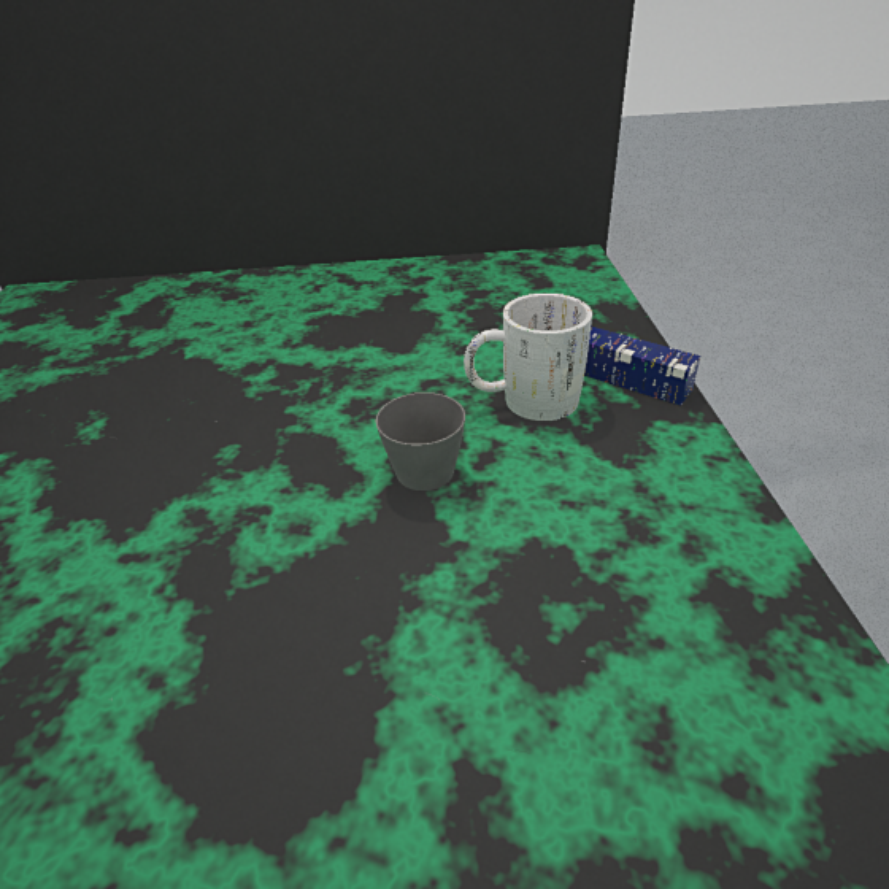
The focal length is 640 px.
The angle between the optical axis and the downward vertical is 52 degrees.
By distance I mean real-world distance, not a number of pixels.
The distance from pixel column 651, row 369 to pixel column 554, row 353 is 0.123 m.
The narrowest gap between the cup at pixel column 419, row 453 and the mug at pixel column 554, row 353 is 0.063 m.
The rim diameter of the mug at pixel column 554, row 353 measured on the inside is 0.074 m.
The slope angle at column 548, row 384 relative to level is 87 degrees.
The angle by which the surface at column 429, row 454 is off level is 80 degrees.
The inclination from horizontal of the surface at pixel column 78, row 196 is 90 degrees.
